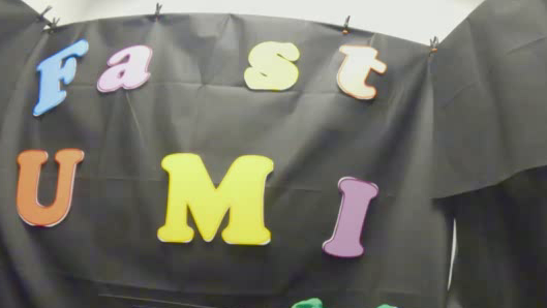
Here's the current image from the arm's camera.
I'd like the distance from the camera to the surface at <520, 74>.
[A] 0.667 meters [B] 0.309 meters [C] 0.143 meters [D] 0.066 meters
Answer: A
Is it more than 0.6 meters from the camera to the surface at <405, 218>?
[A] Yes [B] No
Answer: A
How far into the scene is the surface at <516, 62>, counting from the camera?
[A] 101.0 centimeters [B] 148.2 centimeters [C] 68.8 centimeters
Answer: C
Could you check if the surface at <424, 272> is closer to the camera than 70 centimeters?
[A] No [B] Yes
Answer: A
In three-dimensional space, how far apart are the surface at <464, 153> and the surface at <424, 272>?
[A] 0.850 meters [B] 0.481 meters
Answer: B
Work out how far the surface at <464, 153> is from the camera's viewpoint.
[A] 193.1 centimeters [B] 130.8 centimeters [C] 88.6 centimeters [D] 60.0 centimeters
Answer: C
